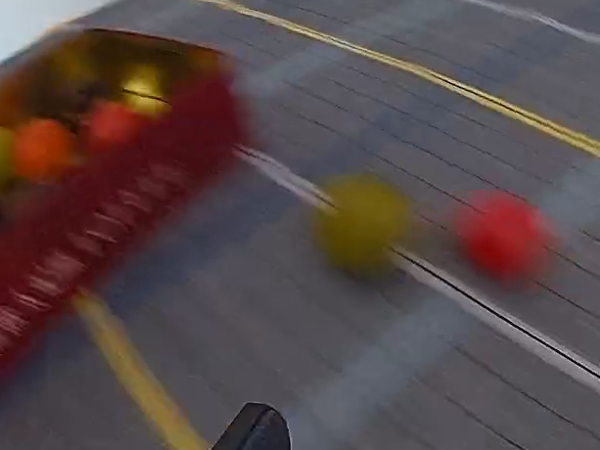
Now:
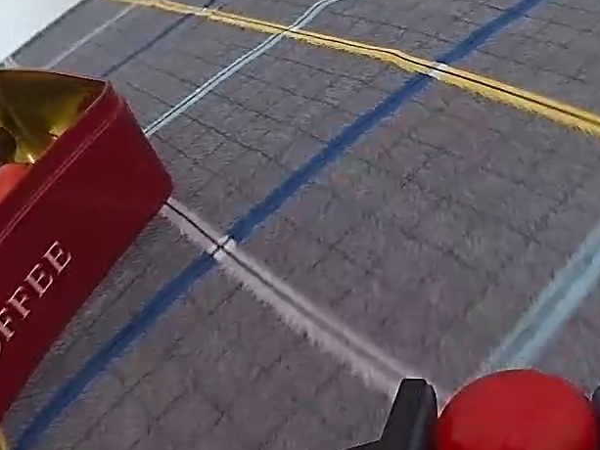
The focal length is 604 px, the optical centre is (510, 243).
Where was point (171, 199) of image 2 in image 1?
[248, 148]
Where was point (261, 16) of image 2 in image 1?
[313, 26]
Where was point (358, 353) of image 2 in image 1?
[404, 257]
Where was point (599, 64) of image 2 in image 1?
[583, 99]
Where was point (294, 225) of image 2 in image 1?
[355, 177]
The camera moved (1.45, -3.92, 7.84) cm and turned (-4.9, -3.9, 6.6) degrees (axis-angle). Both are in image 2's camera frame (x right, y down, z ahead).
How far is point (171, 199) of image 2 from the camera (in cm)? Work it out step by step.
Match in image 1: (248, 148)
Lens distortion: too large to triangulate
Estimated depth ≈ 20.6 cm
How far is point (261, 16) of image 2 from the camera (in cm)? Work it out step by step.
Match in image 1: (313, 26)
Lens distortion: too large to triangulate
Estimated depth ≈ 30.2 cm
